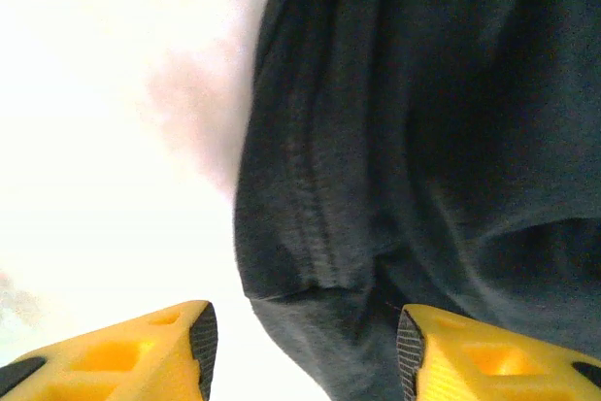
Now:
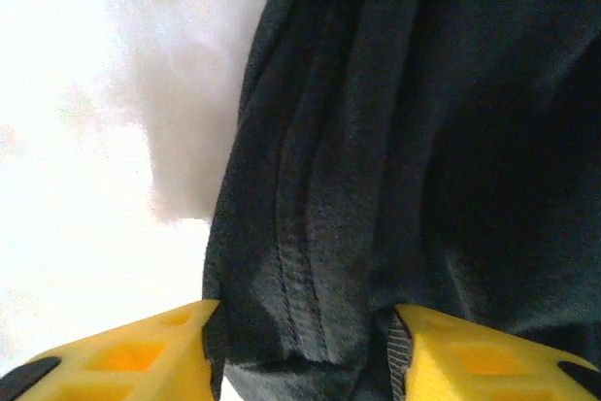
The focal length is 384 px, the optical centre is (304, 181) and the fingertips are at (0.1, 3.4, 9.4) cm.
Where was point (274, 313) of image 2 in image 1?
[293, 247]
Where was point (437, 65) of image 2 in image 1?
[400, 28]
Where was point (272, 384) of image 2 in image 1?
[296, 316]
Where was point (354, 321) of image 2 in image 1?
[360, 242]
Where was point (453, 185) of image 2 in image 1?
[428, 125]
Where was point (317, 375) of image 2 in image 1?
[332, 300]
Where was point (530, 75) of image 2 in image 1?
[477, 34]
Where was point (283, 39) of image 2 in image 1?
[283, 24]
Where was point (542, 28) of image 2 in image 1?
out of view
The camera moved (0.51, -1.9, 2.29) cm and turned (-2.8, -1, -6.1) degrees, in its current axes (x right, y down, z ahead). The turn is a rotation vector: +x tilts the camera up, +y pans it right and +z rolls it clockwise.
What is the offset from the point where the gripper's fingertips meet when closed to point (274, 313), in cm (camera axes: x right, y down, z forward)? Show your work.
In image 1: (293, 247)
Lens distortion: small
Corrected for the turn = (293, 247) rotated by (2.8, 1, 6.1) degrees = (294, 227)
Disparity in y = 227 - 313 = -86 px
Pixels from centre = 227 - 181 = 46 px
Depth = (focal length * move down - pixels from centre * move ahead) / disparity = (384 * (-1.9) - 46 * 2.29) / (-86) = (-729.6 - 105.34) / (-86) = -834.94 / (-86) = 9.7 cm
Right of the camera = (x - centre x) * depth / focal length = (274 - 304) * 9.7 / 384 = -0.8 cm
Down from the camera = (y - centre y) * depth / focal length = (313 - 181) * 9.7 / 384 = 3.3 cm
Offset = (right, down, depth) - fingertips = (-0.8, 3.3, 9.7) - (0.1, 3.4, 9.4) = (-0.9, -0.1, 0.3) cm
Is that point where the fingertips would close? yes
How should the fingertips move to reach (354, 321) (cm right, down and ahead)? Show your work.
In image 1: (360, 242)
Lens distortion: small
Corrected for the turn = (360, 242) rotated by (2.8, 1, 6.1) degrees = (361, 229)
Disparity in y = 229 - 321 = -92 px
Pixels from centre = 229 - 181 = 48 px
Depth = (focal length * move down - pixels from centre * move ahead) / disparity = (384 * (-1.9) - 48 * 2.29) / (-92) = (-729.6 - 109.92) / (-92) = -839.52 / (-92) = 9.1 cm
Right of the camera = (x - centre x) * depth / focal length = (354 - 304) * 9.1 / 384 = 1.2 cm
Down from the camera = (y - centre y) * depth / focal length = (321 - 181) * 9.1 / 384 = 3.3 cm
Offset = (right, down, depth) - fingertips = (1.2, 3.3, 9.1) - (0.1, 3.4, 9.4) = (1.1, -0.1, -0.3) cm
Is that point where the fingertips would close? yes
